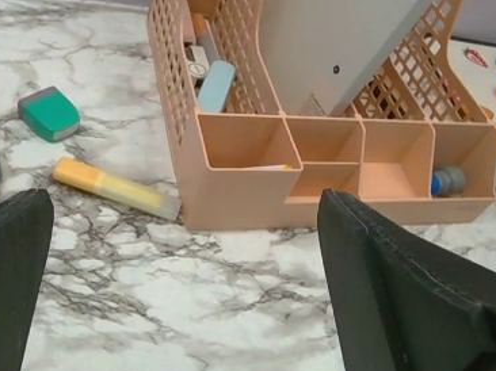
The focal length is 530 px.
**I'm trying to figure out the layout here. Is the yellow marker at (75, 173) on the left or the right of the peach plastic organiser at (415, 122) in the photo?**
left

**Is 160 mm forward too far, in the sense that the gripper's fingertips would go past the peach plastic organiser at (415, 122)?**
no

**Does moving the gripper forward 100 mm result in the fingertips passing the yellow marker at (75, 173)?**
no

